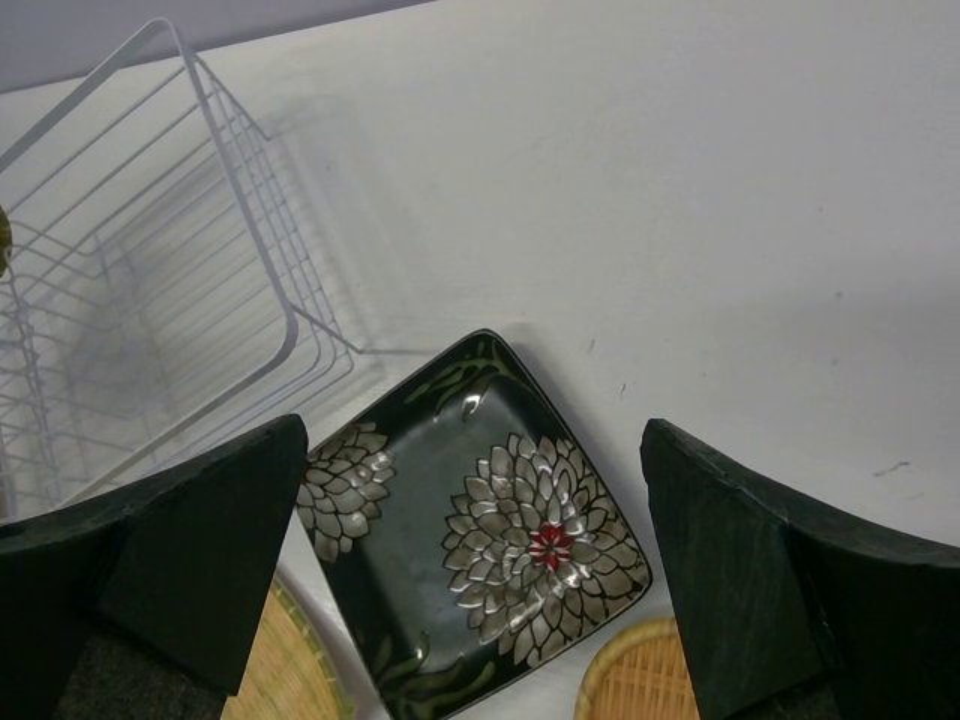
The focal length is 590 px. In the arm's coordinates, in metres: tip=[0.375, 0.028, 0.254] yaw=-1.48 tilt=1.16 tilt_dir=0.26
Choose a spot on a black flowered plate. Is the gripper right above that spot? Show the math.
Black flowered plate: at (474, 543)
Going straight down, the gripper lands at: (622, 479)
Gap right in the picture ≈ -0.094 m
Gap up in the picture ≈ -0.039 m
Picture right, in the arm's axes = (cos(yaw), sin(yaw)) = (cos(-1.48), sin(-1.48)) = (0.091, -0.996)
Picture up, in the arm's axes = (-sin(yaw), cos(yaw)) = (0.996, 0.091)
Move = gap right · picture right + gap up · picture up = -0.094 · (0.091, -0.996) + (-0.039) · (0.996, 0.091) = (-0.047, 0.090) m
New position = tip + move = (0.375, 0.028) + (-0.047, 0.090) = (0.328, 0.118) m
Distance to move = √((-0.047)² + 0.090²) = 0.102 m
Lined up (within 0.02 m)? 0.102 ≥ 0.02, so no
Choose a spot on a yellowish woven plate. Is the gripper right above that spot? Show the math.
Yellowish woven plate: at (638, 678)
Going straight down, the gripper lands at: (622, 479)
Gap right in the picture ≈ 0.005 m
Gap up in the picture ≈ -0.108 m
Picture right, in the arm's axes = (cos(yaw), sin(yaw)) = (cos(-1.48), sin(-1.48)) = (0.091, -0.996)
Picture up, in the arm's axes = (-sin(yaw), cos(yaw)) = (0.996, 0.091)
Move = gap right · picture right + gap up · picture up = 0.005 · (0.091, -0.996) + (-0.108) · (0.996, 0.091) = (-0.107, -0.015) m
New position = tip + move = (0.375, 0.028) + (-0.107, -0.015) = (0.268, 0.013) m
Distance to move = √((-0.107)² + (-0.015)²) = 0.108 m
Lined up (within 0.02 m)? 0.108 ≥ 0.02, so no
